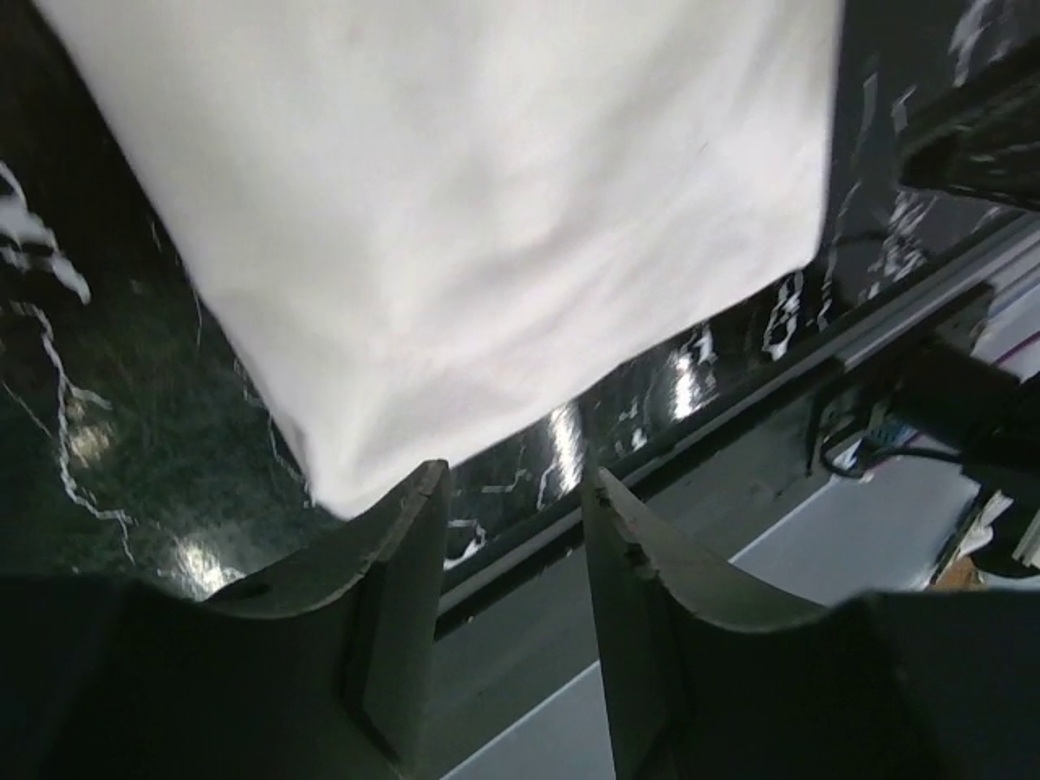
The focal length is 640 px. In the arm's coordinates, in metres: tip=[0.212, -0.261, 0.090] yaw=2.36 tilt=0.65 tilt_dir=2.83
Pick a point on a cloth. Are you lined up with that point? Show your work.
Cloth: pixel (439, 210)
Where the gripper would land if it went straight down: (386, 348)
Gap right in the picture ≈ 0.021 m
Gap up in the picture ≈ 0.040 m
Picture right, in the arm's axes = (cos(yaw), sin(yaw)) = (cos(2.36), sin(2.36)) = (-0.710, 0.704)
Picture up, in the arm's axes = (-sin(yaw), cos(yaw)) = (-0.704, -0.710)
Move = gap right · picture right + gap up · picture up = 0.021 · (-0.710, 0.704) + 0.040 · (-0.704, -0.710) = (-0.043, -0.014) m
Goal = tip + move = (0.212, -0.261) + (-0.043, -0.014) = (0.169, -0.275) m
Distance to move = √((-0.043)² + (-0.014)²) = 0.045 m
Lined up (within 0.02 m)? 0.045 ≥ 0.02, so no
